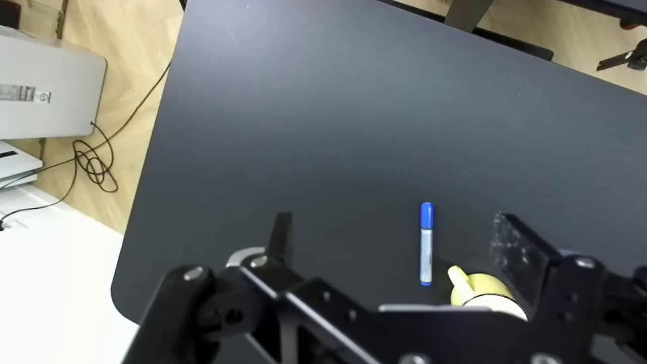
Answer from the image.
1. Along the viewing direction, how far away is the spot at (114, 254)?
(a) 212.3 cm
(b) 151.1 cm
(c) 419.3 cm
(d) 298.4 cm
b
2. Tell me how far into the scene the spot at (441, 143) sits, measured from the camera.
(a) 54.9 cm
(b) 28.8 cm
a
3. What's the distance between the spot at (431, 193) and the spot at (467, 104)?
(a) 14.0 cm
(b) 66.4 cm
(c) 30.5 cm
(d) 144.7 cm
a
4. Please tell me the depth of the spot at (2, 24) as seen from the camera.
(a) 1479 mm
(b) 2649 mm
a
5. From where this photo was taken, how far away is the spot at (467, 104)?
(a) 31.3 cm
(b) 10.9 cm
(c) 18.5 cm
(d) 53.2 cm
d
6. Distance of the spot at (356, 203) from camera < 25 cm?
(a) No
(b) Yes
a
